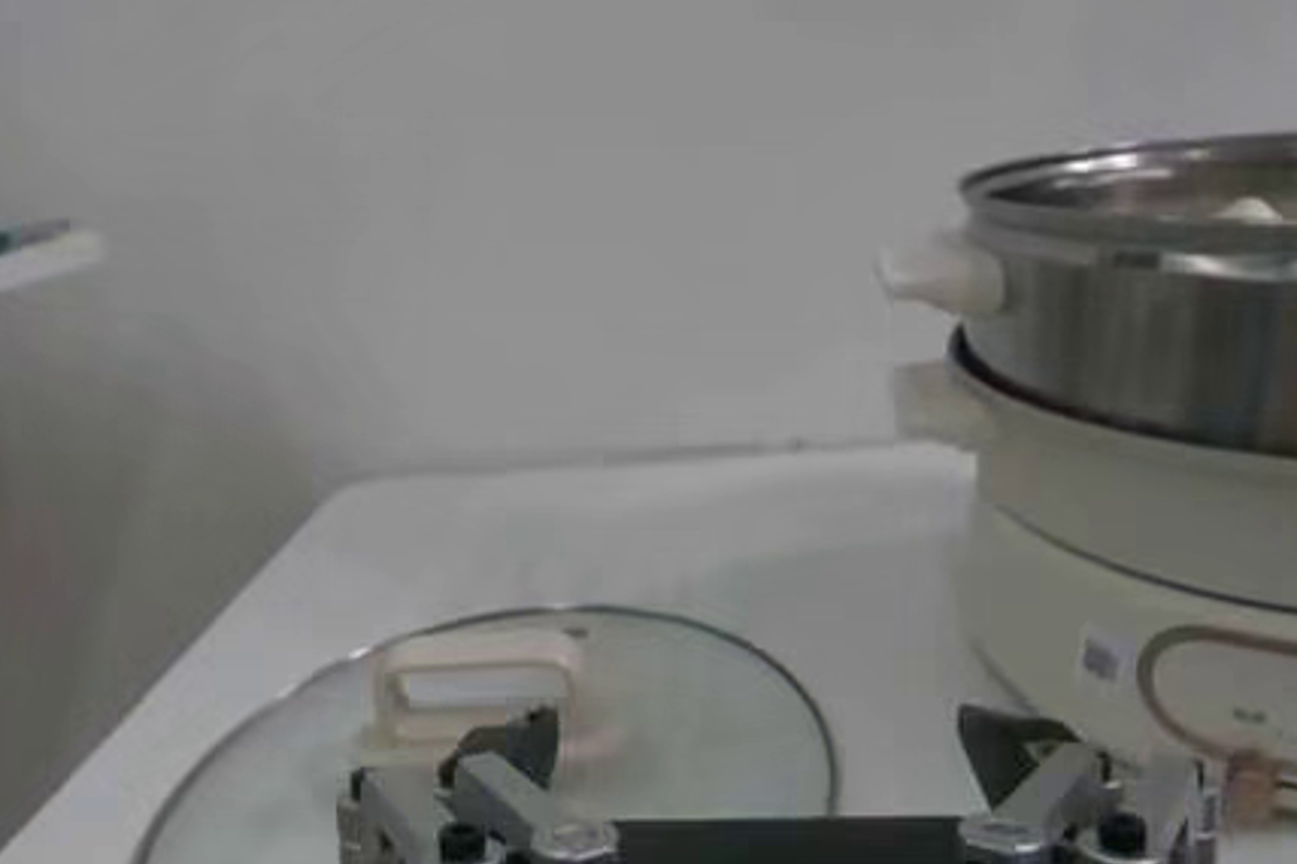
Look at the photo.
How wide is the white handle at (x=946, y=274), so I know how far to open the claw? Looks like 4.8 cm.
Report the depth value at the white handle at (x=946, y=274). Looks like 39.3 cm.
